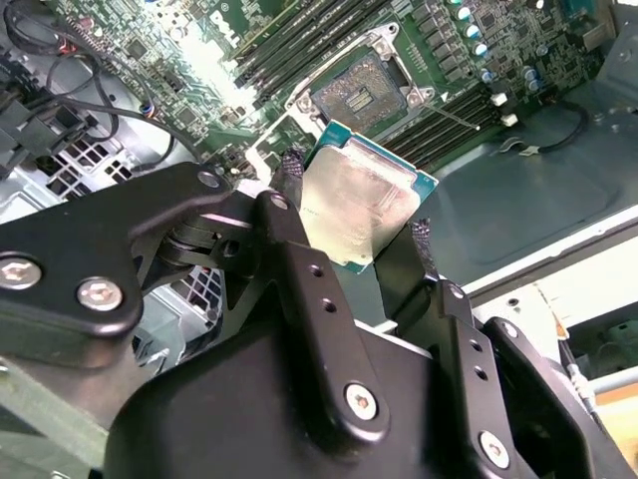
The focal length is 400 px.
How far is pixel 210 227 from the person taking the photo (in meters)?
0.105

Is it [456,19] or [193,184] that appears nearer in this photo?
[193,184]

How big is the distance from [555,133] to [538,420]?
256mm

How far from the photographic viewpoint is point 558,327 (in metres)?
0.473

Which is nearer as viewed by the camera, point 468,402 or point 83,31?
point 468,402

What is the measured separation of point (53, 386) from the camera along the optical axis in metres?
0.058

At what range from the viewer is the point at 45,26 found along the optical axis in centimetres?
28.2

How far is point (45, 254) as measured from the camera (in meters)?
0.064

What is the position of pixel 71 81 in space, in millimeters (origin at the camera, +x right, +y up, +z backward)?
(-192, 122, -306)

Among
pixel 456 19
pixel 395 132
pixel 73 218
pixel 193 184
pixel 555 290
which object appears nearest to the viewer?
pixel 73 218

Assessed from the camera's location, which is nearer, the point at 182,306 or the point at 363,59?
the point at 363,59

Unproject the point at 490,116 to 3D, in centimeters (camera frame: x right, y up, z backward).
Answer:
(13.8, 9.7, -31.4)

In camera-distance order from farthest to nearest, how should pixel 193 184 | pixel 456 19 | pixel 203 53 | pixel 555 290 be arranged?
pixel 555 290 > pixel 203 53 > pixel 456 19 > pixel 193 184

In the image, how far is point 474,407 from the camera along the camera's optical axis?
0.074 metres

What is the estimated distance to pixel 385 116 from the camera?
12.47 inches

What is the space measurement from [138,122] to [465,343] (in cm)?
33.9

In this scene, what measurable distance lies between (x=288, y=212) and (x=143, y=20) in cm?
25.7

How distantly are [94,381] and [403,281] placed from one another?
97 millimetres

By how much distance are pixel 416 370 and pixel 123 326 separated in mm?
57

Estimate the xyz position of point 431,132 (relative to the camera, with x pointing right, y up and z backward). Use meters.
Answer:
(0.093, 0.086, -0.322)

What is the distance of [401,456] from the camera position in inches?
2.52

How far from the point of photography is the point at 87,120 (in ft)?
1.131

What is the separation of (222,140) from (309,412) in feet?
0.999
